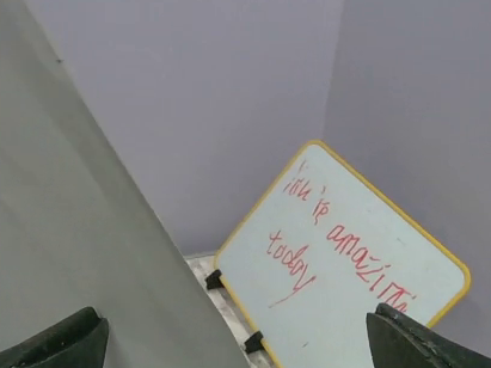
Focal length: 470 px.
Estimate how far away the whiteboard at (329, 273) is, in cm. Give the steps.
Actual span ≈ 27.6 cm
Edge pixels: (262, 341), (397, 207)
Span in pixels = √((397 - 262)² + (341 - 207)²) = 190 px
Depth = focal length · actual span / span in pixels = 470 · 27.6 / 190 = 68.3 cm
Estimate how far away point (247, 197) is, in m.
0.915
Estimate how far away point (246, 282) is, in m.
0.763
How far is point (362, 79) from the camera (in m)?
0.747
